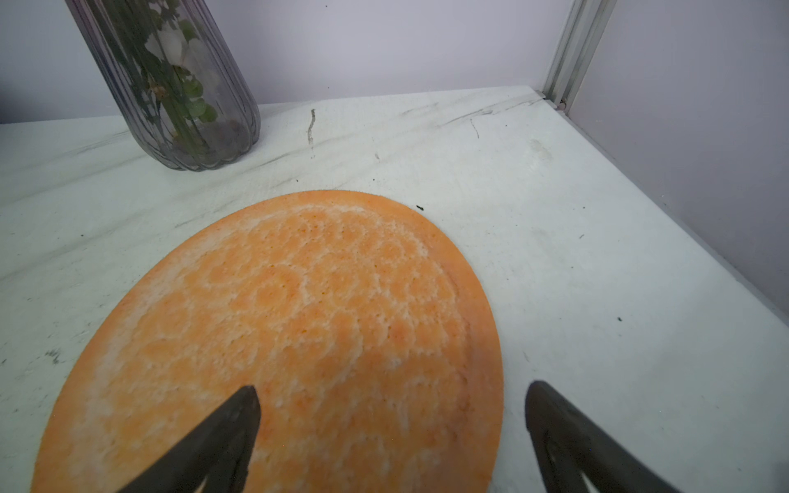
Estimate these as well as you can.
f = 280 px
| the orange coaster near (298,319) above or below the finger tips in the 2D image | above |
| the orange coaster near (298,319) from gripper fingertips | 8 cm |
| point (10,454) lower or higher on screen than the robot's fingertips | lower |
